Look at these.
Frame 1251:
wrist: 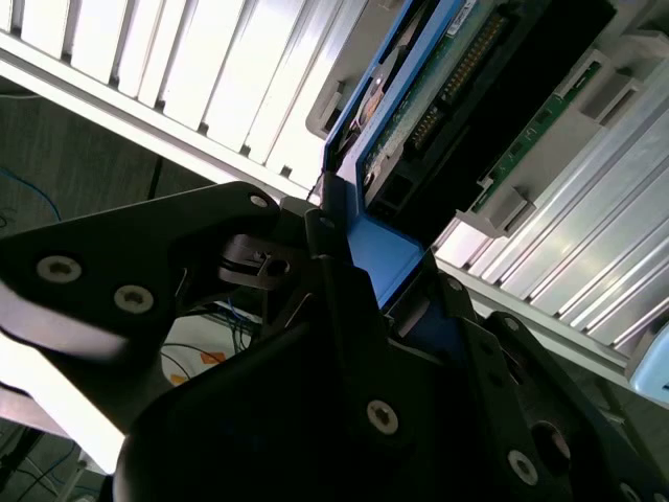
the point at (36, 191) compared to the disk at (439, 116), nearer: the disk at (439, 116)
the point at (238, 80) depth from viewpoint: 33.4 centimetres
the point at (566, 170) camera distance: 35.3 centimetres
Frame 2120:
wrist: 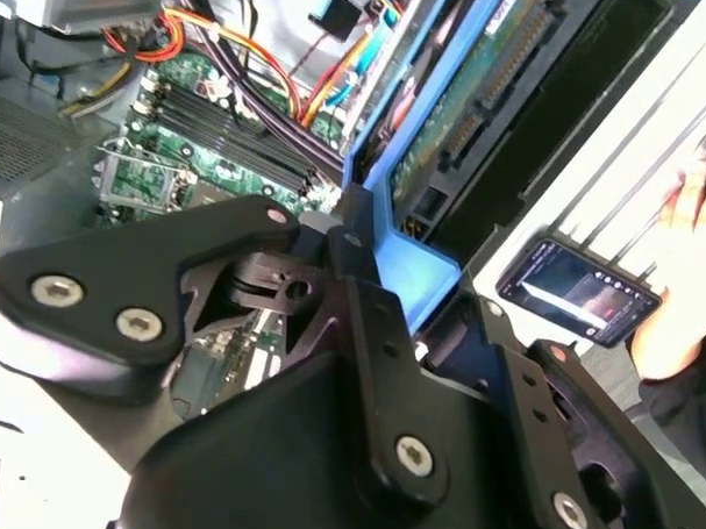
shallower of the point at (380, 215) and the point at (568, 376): the point at (568, 376)
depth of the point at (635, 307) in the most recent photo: 47.2 centimetres
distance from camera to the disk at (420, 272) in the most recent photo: 12.7 centimetres
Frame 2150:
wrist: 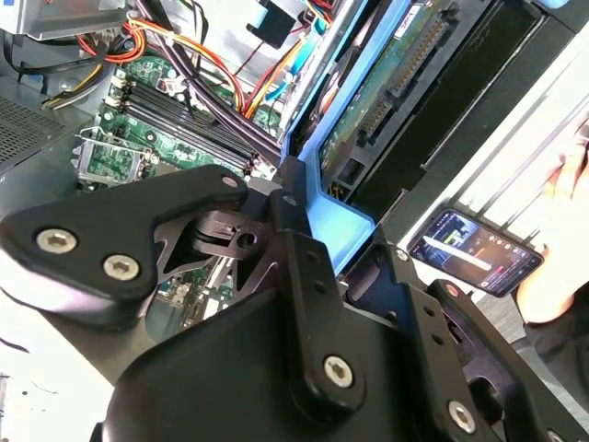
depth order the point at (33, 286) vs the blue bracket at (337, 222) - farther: the blue bracket at (337, 222)
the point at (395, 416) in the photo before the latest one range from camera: 6.8 centimetres
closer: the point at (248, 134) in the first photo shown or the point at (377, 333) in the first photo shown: the point at (377, 333) in the first photo shown
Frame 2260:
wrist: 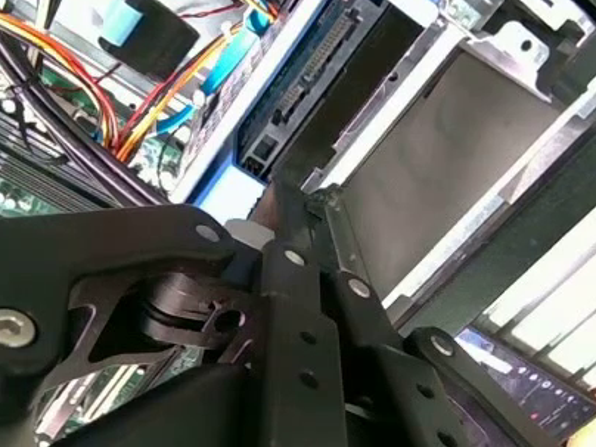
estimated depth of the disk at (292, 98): 18.4 centimetres
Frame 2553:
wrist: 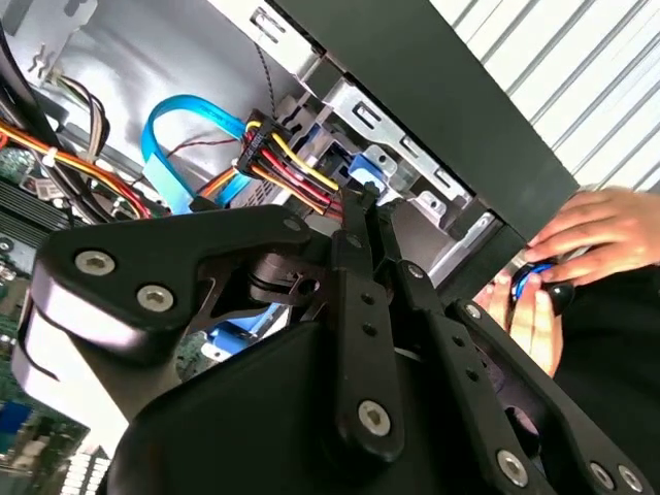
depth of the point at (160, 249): 8.0 centimetres
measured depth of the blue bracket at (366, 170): 17.2 centimetres
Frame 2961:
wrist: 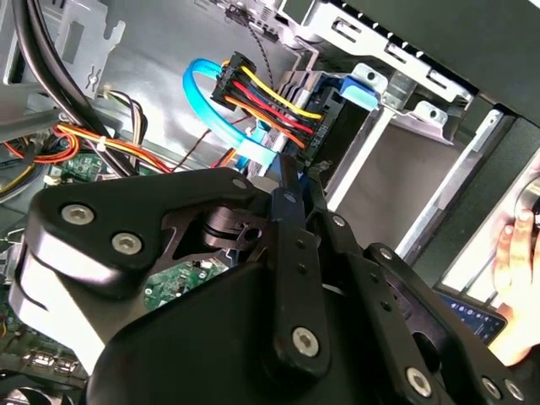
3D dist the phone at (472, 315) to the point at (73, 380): 45.4 centimetres
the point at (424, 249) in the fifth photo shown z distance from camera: 23.9 centimetres
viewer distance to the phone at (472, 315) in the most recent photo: 40.0 centimetres
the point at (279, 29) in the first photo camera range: 31.3 centimetres
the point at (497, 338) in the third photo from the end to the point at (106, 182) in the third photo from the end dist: 29.5 centimetres
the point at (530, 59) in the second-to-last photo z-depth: 34.0 centimetres
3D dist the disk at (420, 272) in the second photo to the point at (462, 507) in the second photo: 6.9 centimetres
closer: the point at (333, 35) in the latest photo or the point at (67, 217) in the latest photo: the point at (67, 217) in the latest photo
